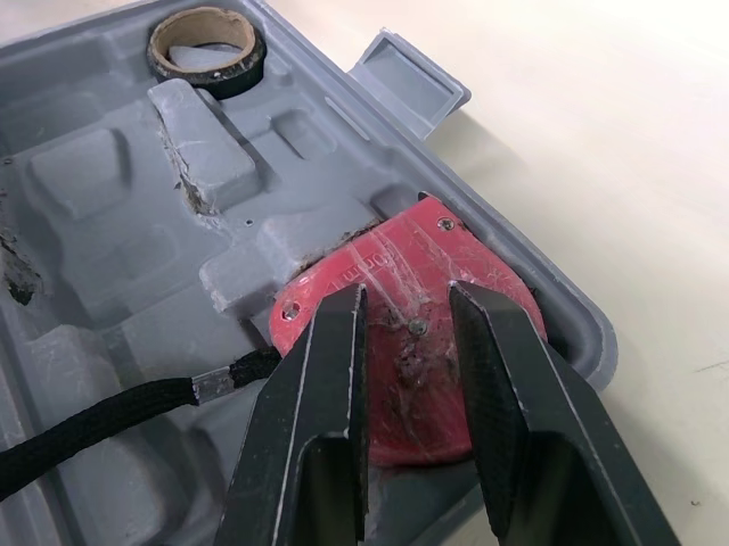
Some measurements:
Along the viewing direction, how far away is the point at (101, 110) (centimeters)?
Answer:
15.4 cm
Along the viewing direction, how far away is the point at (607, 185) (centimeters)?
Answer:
14.9 cm
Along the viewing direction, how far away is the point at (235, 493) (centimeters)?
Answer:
5.3 cm
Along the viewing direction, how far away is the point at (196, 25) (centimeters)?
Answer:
17.3 cm
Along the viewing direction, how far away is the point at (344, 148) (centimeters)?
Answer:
14.4 cm
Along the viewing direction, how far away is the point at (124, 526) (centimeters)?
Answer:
8.5 cm
